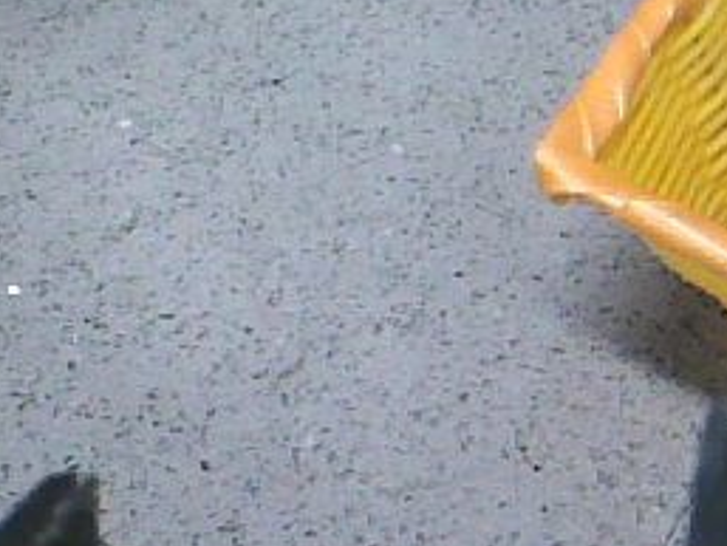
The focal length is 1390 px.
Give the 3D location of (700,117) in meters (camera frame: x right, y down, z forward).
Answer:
(0.085, -0.039, 0.348)

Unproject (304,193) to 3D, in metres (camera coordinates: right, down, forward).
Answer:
(-0.017, -0.022, 0.392)

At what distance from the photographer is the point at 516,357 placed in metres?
0.36

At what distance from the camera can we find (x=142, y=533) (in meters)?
0.34

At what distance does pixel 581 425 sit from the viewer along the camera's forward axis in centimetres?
34.9

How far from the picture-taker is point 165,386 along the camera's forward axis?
357mm

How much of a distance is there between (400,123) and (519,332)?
78 millimetres

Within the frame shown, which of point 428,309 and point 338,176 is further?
point 338,176

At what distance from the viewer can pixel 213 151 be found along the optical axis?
0.40 m

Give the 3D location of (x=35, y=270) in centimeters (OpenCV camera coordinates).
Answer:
(-8.9, -0.1, 37.8)

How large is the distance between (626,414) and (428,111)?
0.364 ft

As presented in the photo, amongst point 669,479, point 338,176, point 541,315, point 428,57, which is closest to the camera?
point 669,479

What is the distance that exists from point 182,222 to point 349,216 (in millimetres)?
46

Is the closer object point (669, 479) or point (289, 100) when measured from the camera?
point (669, 479)

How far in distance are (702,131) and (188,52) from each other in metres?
0.16

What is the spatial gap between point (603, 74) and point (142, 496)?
0.15 meters

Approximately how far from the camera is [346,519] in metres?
0.34

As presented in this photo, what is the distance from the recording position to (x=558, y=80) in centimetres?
41.5

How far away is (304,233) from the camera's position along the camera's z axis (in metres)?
0.38

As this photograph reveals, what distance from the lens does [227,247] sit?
0.38m

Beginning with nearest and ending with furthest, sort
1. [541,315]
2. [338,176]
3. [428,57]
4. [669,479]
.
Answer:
[669,479]
[541,315]
[338,176]
[428,57]

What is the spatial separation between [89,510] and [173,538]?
23.3 centimetres
